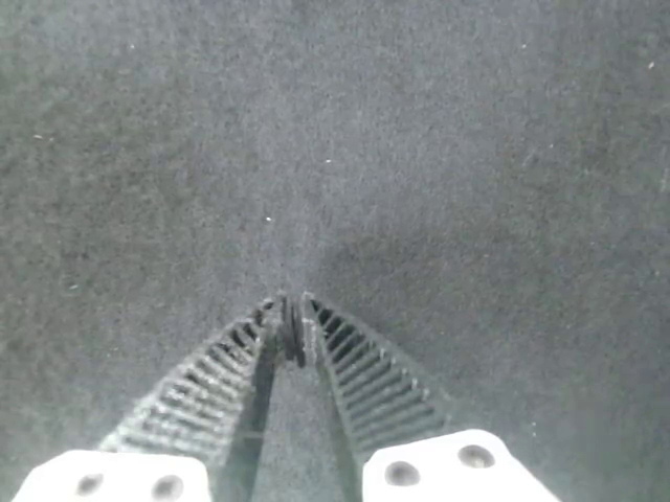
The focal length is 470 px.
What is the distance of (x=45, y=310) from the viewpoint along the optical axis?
14.7 cm

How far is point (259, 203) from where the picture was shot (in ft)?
0.473

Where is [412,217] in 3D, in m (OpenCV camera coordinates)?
(0.026, -0.008, 0.144)

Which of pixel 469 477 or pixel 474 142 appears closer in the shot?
pixel 469 477

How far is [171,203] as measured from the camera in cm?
14.4

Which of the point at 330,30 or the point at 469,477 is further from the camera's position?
the point at 330,30

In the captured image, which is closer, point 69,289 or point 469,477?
point 469,477

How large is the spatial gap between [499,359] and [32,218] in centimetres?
15.0

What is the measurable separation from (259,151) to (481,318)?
0.085m

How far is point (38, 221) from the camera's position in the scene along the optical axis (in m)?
0.146

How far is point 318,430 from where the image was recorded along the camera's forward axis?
0.479 ft

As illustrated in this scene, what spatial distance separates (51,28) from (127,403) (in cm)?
11.5

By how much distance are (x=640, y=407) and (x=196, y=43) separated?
0.176m

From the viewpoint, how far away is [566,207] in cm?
14.3

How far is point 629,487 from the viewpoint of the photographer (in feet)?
0.496

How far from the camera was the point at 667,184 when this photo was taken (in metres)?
0.143

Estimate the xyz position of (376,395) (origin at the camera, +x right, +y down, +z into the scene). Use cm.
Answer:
(0.9, 3.0, 9.4)

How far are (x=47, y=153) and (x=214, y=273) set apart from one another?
61 millimetres

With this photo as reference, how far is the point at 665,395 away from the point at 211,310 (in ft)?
0.473

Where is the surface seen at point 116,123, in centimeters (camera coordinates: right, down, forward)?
(-6.3, -3.6, 14.2)

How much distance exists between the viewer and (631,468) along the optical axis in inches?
5.94
